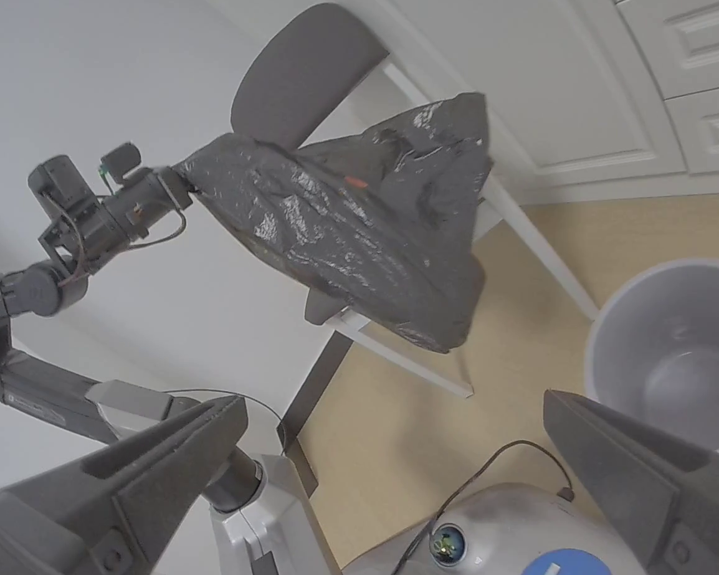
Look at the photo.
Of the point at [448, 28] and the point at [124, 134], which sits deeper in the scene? the point at [124, 134]
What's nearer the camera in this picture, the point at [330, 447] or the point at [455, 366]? the point at [455, 366]
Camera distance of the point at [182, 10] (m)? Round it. 0.69 metres
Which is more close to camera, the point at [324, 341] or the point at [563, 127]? the point at [563, 127]
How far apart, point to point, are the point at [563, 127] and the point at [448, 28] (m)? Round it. 0.30 metres
